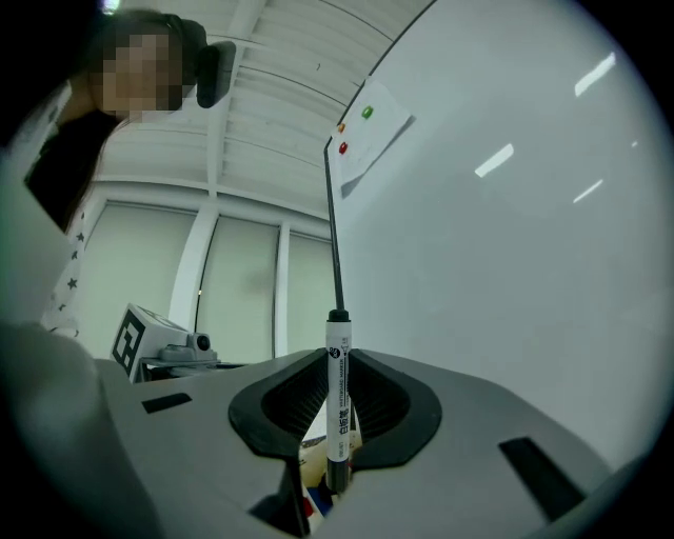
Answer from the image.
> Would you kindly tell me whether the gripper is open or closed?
The gripper is closed around the item it is holding.
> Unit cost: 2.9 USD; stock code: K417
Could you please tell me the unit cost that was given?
2.9 USD
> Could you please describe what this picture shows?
A gripper holds a whiteboard marker upright beside a large whiteboard, with a person at the upper left and windows in the background.
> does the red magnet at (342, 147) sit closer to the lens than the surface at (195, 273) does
yes
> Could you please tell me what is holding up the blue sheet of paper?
The paper is white, held by magnets.
